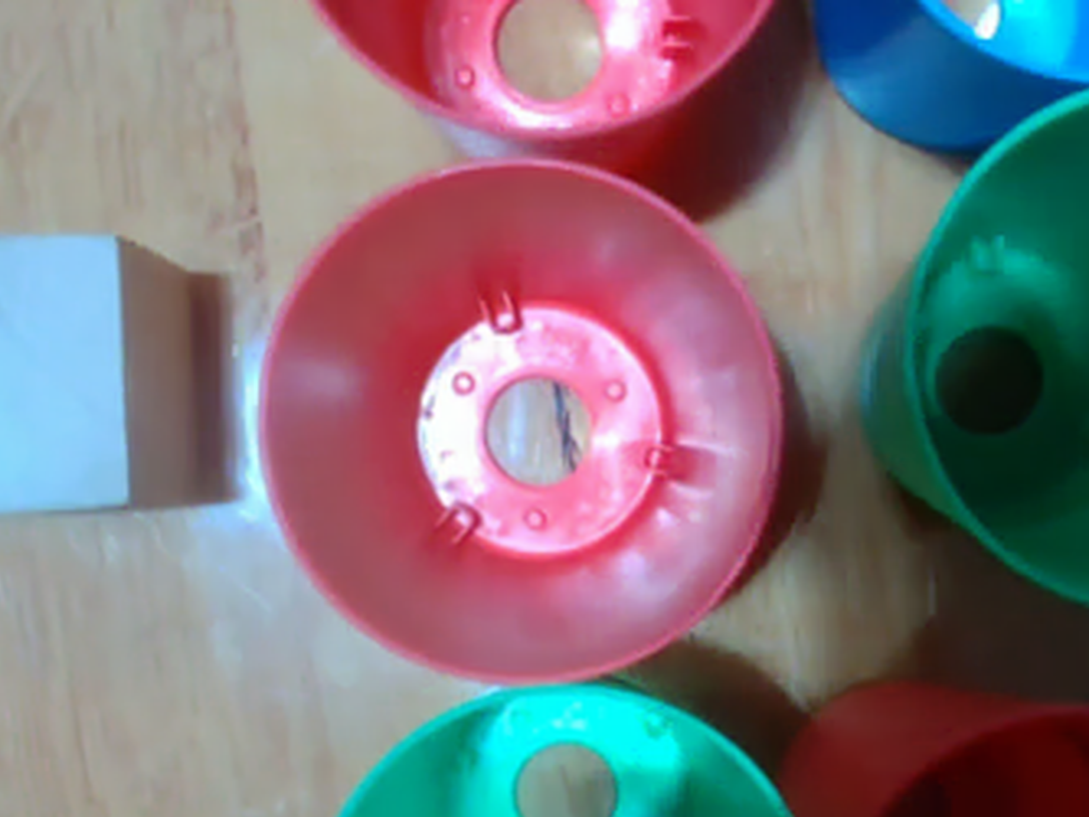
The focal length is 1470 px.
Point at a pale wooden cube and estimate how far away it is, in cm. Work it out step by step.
Pixel: (14, 338)
Edges: (13, 238), (23, 512)
Apparent size = sqrt((23 - 13)**2 + (512 - 238)**2) = 274 px
Real size ~ 4.6 cm
Depth = focal length * real size / apparent size = 1470 * 4.6 / 274 = 24.7 cm
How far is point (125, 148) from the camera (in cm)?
30.1
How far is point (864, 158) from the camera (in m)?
0.30
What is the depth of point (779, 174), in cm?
30.4
